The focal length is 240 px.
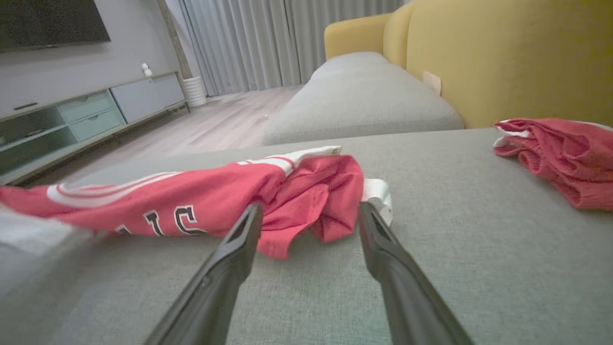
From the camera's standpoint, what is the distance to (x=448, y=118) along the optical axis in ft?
1.930

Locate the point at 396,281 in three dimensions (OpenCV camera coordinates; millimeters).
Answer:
(27, 27, 70)

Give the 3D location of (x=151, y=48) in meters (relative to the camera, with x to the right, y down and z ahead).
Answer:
(-1.918, -1.776, 2.838)

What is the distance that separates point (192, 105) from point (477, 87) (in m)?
3.437

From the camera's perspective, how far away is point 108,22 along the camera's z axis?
2287 millimetres

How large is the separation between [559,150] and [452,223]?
128 millimetres

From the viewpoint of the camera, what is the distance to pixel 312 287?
0.181m

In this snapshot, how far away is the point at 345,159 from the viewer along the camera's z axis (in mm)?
226

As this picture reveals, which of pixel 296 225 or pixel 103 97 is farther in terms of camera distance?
pixel 103 97

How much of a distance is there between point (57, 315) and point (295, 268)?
223 millimetres

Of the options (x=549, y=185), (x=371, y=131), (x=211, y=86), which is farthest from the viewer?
(x=211, y=86)

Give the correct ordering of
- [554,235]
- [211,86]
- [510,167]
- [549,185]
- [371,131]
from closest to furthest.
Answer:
[554,235] < [549,185] < [510,167] < [371,131] < [211,86]

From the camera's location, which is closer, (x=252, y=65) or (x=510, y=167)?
(x=510, y=167)

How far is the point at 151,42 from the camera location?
2826 mm

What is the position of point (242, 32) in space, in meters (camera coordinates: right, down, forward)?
(-0.939, -2.341, 3.413)

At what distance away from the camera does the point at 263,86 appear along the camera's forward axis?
378.6 cm

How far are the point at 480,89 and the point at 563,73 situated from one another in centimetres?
15.4

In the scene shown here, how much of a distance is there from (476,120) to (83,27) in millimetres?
3061

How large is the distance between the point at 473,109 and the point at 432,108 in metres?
0.096

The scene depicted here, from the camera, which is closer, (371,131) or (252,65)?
(371,131)

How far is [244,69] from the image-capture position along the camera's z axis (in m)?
3.695

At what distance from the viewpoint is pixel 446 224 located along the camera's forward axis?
0.209 m

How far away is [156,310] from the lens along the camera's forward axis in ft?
0.617
